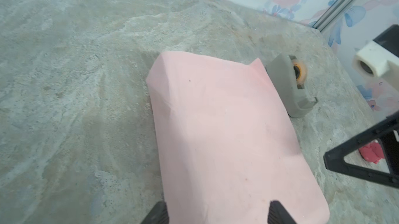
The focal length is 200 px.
The grey tape dispenser seen at [290, 84] sideways from the fingers: how far? Answer: 13.8 cm right
Does the TCP fall short of the grey tape dispenser seen at [290, 84] after 20 cm along its heading? Answer: Yep
